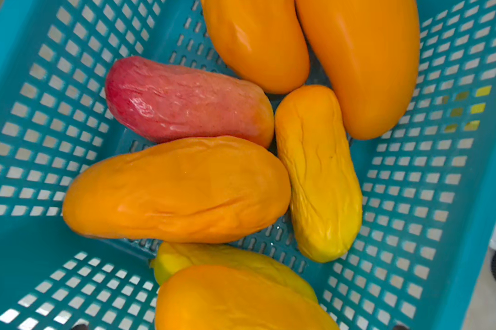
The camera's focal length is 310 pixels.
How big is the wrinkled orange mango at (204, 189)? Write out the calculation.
Real span: about 14.0 cm
Edges: (68, 189), (289, 189)
Apparent span = 289 - 68 = 221 px
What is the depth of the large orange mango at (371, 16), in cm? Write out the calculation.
Real span: about 7.6 cm
Edges: (305, 35), (416, 5)
Apparent span = sqrt((416 - 305)^2 + (35 - 5)^2) = 115 px
Distance from the camera = focal length * real span / apparent span = 310 * 7.6 / 115 = 20.5 cm
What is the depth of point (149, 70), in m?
0.203
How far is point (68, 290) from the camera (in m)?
0.177
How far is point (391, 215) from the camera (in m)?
0.206
